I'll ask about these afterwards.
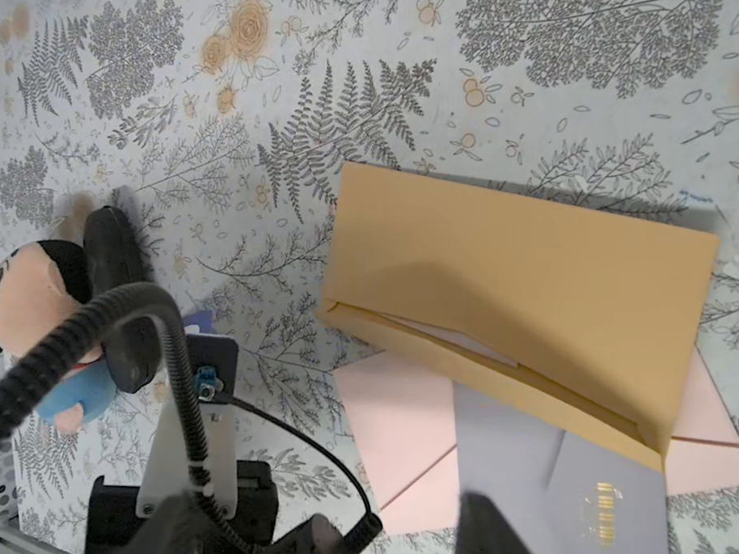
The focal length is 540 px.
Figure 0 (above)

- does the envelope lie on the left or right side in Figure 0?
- Right
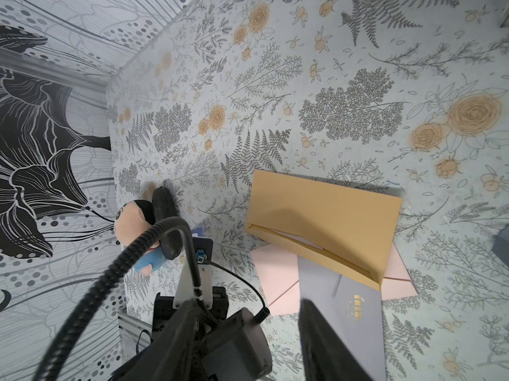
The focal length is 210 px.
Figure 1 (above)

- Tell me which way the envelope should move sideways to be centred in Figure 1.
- Left
